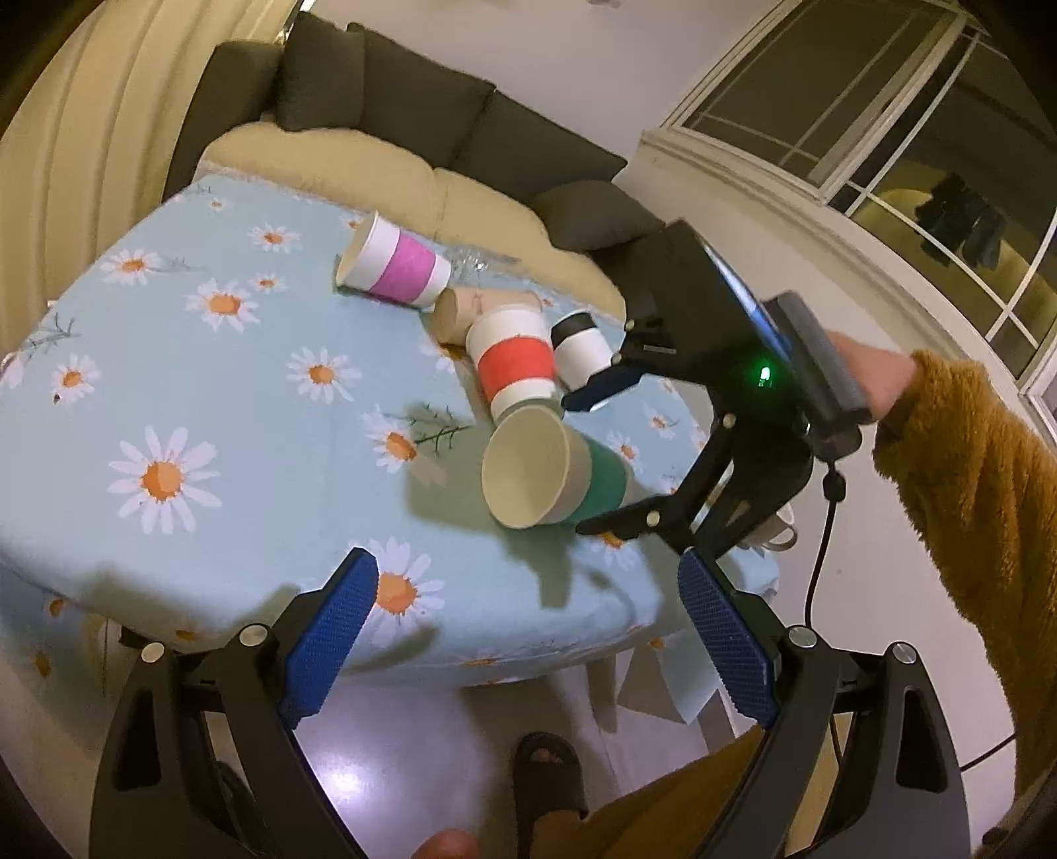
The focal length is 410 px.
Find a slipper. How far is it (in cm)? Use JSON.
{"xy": [545, 788], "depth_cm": 44.4}
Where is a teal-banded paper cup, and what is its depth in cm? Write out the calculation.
Location: (545, 472)
Edge pixels: (520, 528), (583, 435)
Apparent size = sqrt((583 - 520)^2 + (528 - 435)^2) = 112 px
Actual size ≈ 6.6 cm
Depth = focal length * actual size / apparent size = 410 * 6.6 / 112 = 24.2 cm
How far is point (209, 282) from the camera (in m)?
0.23
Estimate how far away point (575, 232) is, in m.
1.02
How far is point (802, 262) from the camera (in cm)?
75.3
